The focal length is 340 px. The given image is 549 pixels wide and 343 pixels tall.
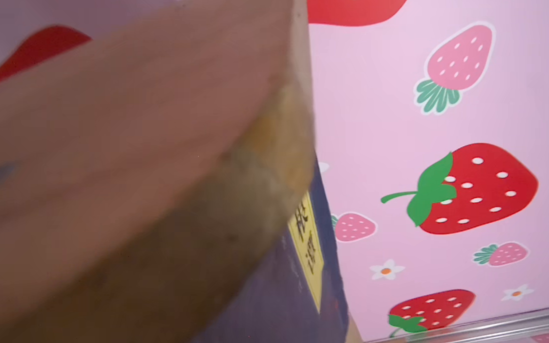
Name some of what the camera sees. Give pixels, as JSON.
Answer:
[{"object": "side panel", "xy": [99, 191]}]

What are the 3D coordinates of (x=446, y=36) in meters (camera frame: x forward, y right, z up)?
(0.335, 0.175, 0.127)

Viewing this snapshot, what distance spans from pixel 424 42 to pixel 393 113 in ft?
0.261

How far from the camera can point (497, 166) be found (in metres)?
0.435

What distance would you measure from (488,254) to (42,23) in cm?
68.4

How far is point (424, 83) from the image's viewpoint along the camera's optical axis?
0.366 m

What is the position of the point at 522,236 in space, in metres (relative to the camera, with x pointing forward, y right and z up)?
(0.522, 0.419, -0.103)

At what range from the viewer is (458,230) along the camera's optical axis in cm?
51.5

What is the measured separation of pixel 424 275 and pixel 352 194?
0.260 m

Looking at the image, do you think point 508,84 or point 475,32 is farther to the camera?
point 508,84

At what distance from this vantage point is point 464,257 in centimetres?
56.0

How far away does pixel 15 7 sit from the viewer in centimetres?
33.2

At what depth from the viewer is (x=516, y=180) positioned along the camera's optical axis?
449 mm

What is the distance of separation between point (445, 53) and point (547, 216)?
346 mm

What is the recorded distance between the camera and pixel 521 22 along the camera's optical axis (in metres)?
0.324

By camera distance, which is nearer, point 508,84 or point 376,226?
point 508,84

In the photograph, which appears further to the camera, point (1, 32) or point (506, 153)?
point (506, 153)

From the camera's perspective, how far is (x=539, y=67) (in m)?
0.349
